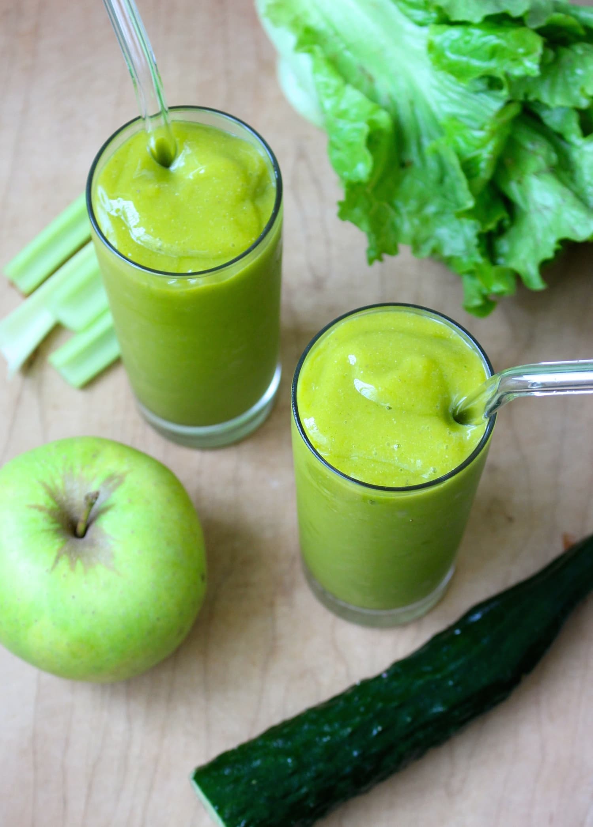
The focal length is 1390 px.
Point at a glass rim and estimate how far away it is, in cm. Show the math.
Location: (370, 484)
Opposite edges: (323, 327), (456, 474)
Apparent size = sqrt((456 - 323)^2 + (474 - 327)^2) = 198 px
Actual size: about 6.3 cm
Distance = focal length * actual size / apparent size = 1390 * 6.3 / 198 = 44.2 cm
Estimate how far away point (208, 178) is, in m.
0.49
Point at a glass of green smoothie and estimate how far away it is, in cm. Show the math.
Location: (193, 273)
Opposite edges: (176, 106), (211, 446)
Apparent size = sqrt((211 - 176)^2 + (446 - 106)^2) = 342 px
Actual size: about 12.1 cm
Distance = focal length * actual size / apparent size = 1390 * 12.1 / 342 = 49.2 cm
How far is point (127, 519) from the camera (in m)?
0.50
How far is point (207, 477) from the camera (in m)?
0.57
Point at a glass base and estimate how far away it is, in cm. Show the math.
Location: (374, 613)
Opposite edges: (318, 599), (435, 605)
Apparent size = sqrt((435 - 318)^2 + (605 - 599)^2) = 117 px
Actual size: about 4.5 cm
Distance = focal length * actual size / apparent size = 1390 * 4.5 / 117 = 53.5 cm
